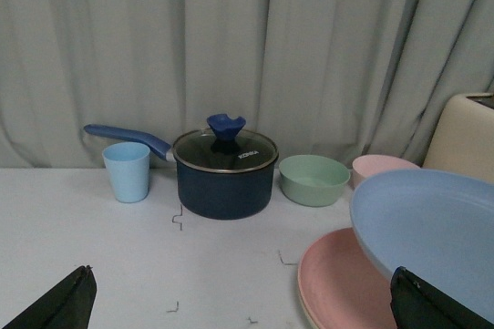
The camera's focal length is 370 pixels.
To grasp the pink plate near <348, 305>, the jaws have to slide right.
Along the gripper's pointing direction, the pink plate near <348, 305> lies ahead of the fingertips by 0.210 m.
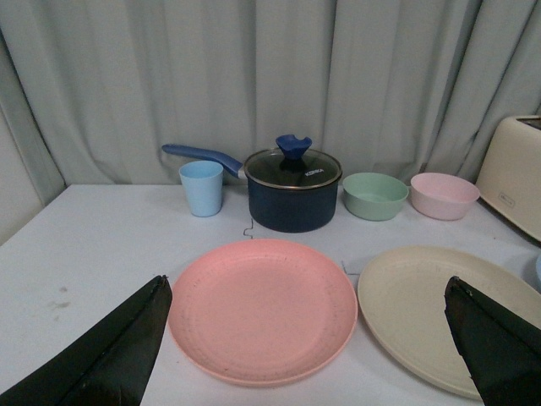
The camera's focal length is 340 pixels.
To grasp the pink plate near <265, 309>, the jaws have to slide left.
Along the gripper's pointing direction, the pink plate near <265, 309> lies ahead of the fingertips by 0.229 m.
